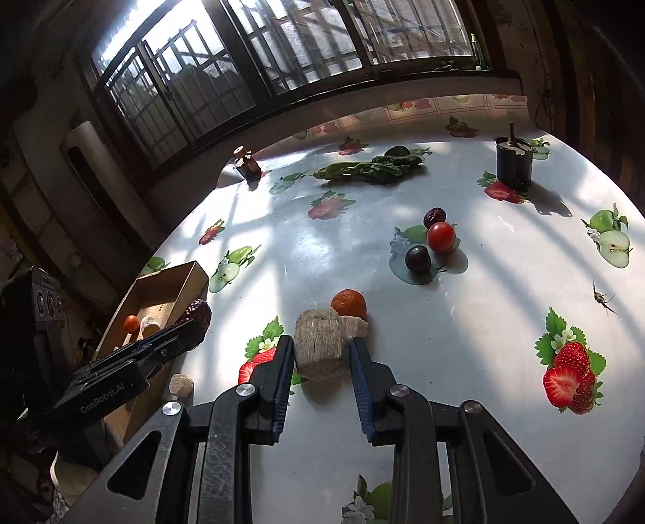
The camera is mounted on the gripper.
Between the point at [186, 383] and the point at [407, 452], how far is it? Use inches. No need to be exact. Roughly 10 in in a straight line.
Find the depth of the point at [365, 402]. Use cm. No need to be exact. The depth is 8 cm.
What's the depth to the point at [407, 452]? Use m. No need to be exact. About 0.05 m.
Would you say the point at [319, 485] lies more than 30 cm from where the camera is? no
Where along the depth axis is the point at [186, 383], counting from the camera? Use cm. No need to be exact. About 22 cm.
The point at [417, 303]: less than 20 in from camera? yes
